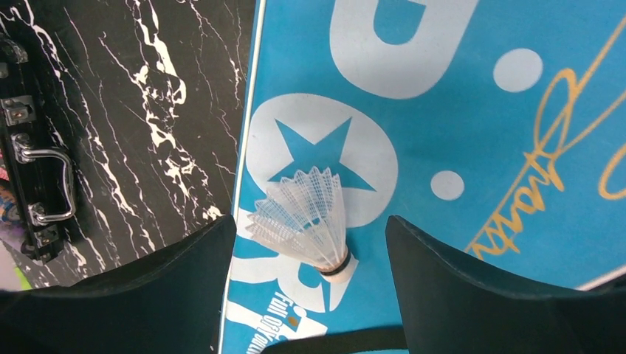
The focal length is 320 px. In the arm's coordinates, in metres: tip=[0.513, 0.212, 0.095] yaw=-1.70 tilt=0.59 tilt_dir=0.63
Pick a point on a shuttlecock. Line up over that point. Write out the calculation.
Shuttlecock: at (296, 226)
Going straight down, the gripper lands at: (353, 172)
Error right in the image ≈ -0.030 m
Error up in the image ≈ -0.037 m
Image right, in the arm's axes = (cos(yaw), sin(yaw)) = (cos(-1.70), sin(-1.70)) = (-0.129, -0.992)
Image up, in the arm's axes = (-sin(yaw), cos(yaw)) = (0.992, -0.129)
Move = error right × image right + error up × image up = -0.030 × (-0.129, -0.992) + (-0.037) × (0.992, -0.129) = (-0.033, 0.035) m
Goal = tip + move = (0.513, 0.212) + (-0.033, 0.035) = (0.480, 0.247) m
Length of the move = √((-0.033)² + 0.035²) = 0.048 m
Lined up before moving (within 0.02 m)? 0.048 ≥ 0.02, so no
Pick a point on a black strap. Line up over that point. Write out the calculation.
Black strap: at (381, 338)
Going straight down, the gripper lands at: (353, 172)
Error right in the image ≈ 0.030 m
Error up in the image ≈ -0.141 m
Image right, in the arm's axes = (cos(yaw), sin(yaw)) = (cos(-1.70), sin(-1.70)) = (-0.129, -0.992)
Image up, in the arm's axes = (-sin(yaw), cos(yaw)) = (0.992, -0.129)
Move = error right × image right + error up × image up = 0.030 × (-0.129, -0.992) + (-0.141) × (0.992, -0.129) = (-0.144, -0.012) m
Goal = tip + move = (0.513, 0.212) + (-0.144, -0.012) = (0.369, 0.200) m
Length of the move = √((-0.144)² + (-0.012)²) = 0.144 m
Lined up before moving (within 0.02 m)? 0.144 ≥ 0.02, so no
